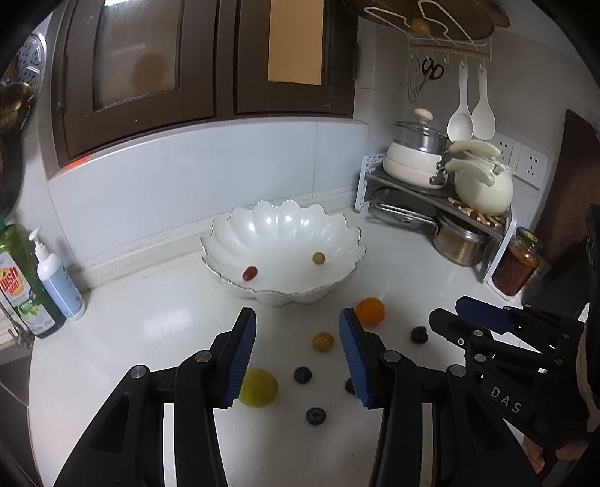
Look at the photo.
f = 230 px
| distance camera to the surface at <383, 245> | 20.1 inches |
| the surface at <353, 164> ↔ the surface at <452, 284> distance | 16.2 inches |
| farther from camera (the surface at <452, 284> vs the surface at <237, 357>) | the surface at <452, 284> |
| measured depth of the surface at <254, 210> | 19.3 inches |
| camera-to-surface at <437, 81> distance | 14.6 inches |
